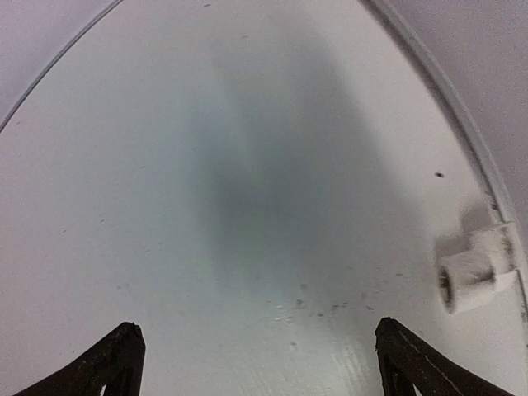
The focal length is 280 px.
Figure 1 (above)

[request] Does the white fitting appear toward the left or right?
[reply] Right.
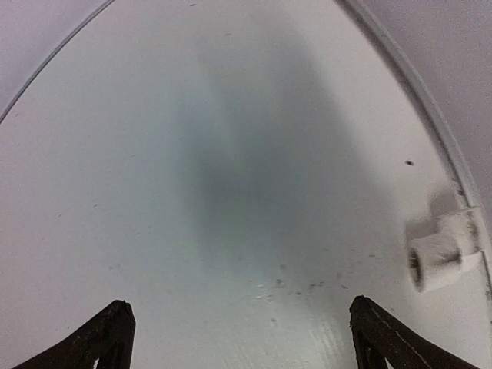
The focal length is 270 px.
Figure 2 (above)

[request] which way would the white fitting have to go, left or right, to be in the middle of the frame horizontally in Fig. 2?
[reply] Left.
